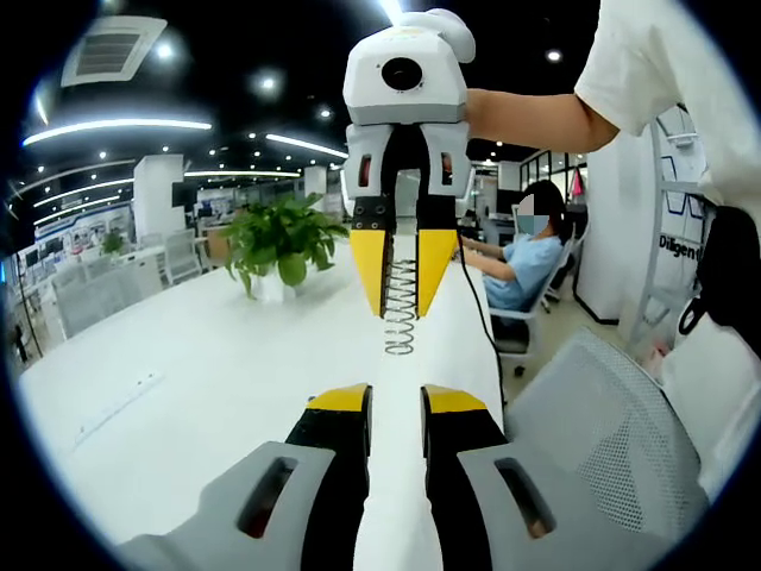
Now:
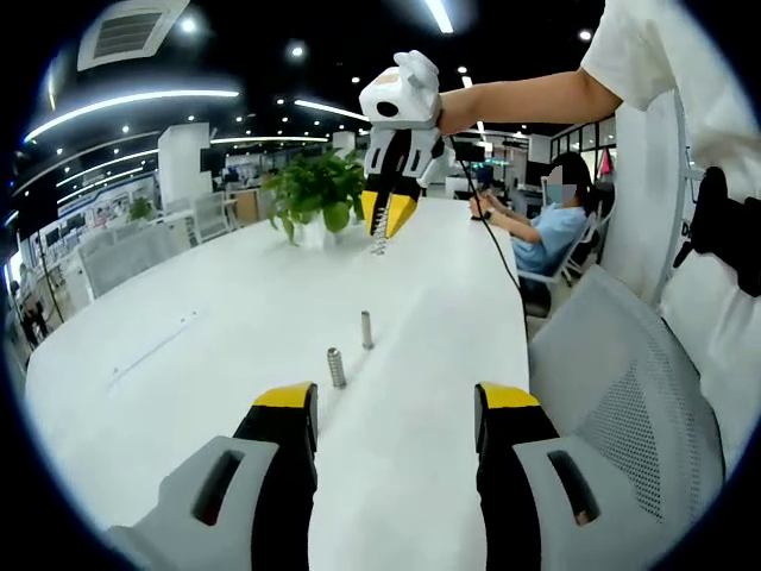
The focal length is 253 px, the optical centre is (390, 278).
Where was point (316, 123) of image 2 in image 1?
[288, 158]
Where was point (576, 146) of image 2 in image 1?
[545, 169]
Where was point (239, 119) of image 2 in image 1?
[212, 152]
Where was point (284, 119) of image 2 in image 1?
[256, 153]
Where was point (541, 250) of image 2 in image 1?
[517, 287]
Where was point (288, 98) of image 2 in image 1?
[260, 132]
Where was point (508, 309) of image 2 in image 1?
[480, 372]
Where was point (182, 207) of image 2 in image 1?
[154, 242]
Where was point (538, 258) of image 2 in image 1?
[513, 295]
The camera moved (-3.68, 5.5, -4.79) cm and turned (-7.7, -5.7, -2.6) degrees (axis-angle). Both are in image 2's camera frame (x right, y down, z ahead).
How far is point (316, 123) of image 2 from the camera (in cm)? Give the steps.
In image 1: (288, 158)
Lens distortion: too large to triangulate
Depth ≈ 534.4 cm
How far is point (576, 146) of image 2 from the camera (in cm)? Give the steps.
In image 1: (545, 169)
Lens distortion: too large to triangulate
Depth ≈ 363.8 cm
